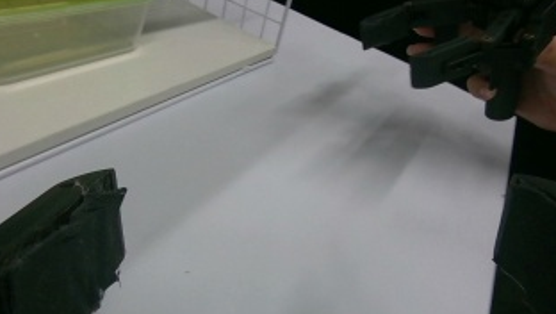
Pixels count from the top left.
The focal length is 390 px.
**Question:** When you look at this photo, can you tell me which of the two, the container at (x=20, y=20) or the point at (x=106, y=295), is positioned farther away from the camera that took it?
(A) the point at (x=106, y=295)
(B) the container at (x=20, y=20)
**Answer:** (B)

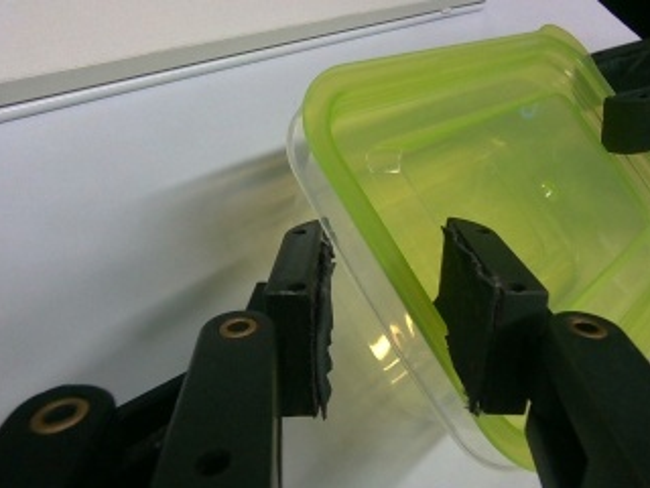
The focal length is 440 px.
**Question:** When you look at this photo, can you tell me which of the two, the tub at (x=502, y=173) or the point at (x=1, y=53), is positioned farther away from the camera that took it?
(A) the tub at (x=502, y=173)
(B) the point at (x=1, y=53)
**Answer:** (A)

